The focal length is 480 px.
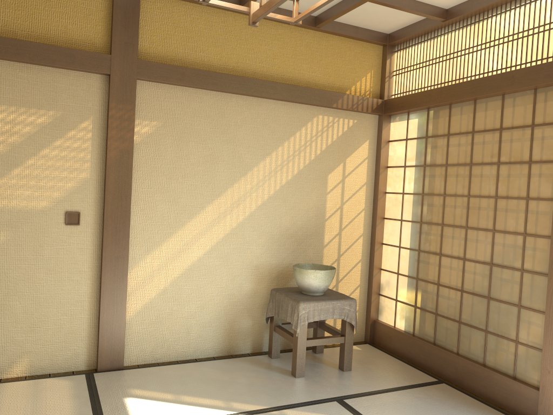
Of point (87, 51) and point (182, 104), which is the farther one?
point (182, 104)

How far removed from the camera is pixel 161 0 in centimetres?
373

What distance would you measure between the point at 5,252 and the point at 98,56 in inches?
60.8

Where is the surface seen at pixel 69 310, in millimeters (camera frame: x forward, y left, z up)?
(3568, 1539, -767)

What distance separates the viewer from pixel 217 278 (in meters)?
4.05

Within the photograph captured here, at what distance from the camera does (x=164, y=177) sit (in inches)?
150

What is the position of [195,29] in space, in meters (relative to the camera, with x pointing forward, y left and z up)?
(3.85, 0.65, 1.43)

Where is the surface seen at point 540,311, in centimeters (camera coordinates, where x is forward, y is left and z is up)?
(318, -175, -69)

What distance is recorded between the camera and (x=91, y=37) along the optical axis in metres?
3.53

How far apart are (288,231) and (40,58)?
236cm

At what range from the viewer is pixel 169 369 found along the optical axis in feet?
12.2

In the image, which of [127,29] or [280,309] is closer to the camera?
[127,29]

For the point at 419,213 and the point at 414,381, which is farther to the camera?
the point at 419,213

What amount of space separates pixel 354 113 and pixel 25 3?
2825 mm

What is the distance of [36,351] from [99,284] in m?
0.63

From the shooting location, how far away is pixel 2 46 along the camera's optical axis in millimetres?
3227

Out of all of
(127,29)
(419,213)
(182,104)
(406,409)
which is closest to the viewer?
(406,409)

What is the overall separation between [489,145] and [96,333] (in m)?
3.31

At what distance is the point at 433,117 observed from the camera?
4137mm

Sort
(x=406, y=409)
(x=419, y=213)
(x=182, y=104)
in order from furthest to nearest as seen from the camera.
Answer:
(x=419, y=213) → (x=182, y=104) → (x=406, y=409)

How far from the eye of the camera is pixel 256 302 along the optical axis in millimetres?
4224

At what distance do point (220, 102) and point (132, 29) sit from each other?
2.83 feet

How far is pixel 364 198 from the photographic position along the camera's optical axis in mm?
4663
